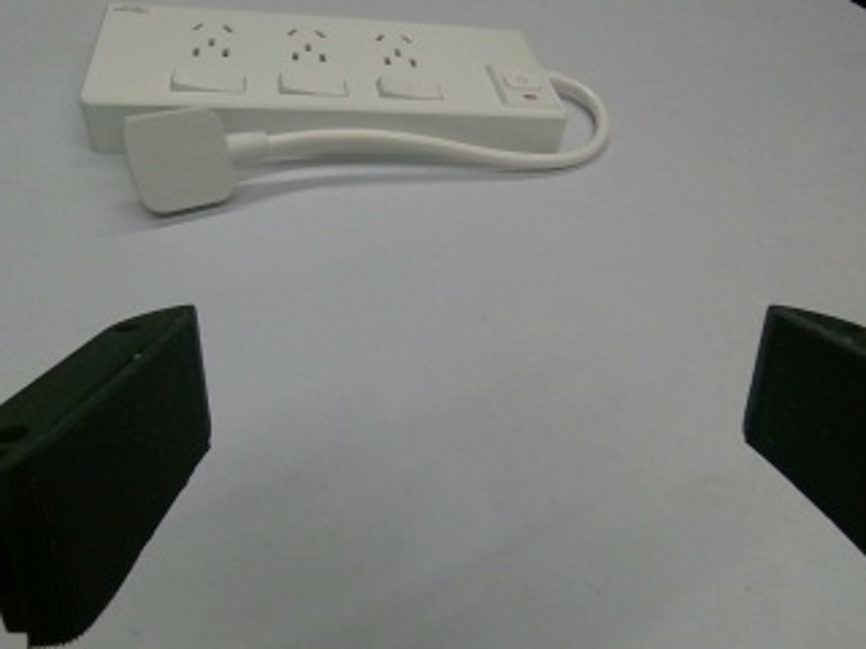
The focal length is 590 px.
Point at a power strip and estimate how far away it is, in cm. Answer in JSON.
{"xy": [293, 74], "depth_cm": 26.0}
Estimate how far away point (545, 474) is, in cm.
18.6
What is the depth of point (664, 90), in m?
0.359
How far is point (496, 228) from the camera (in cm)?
25.4
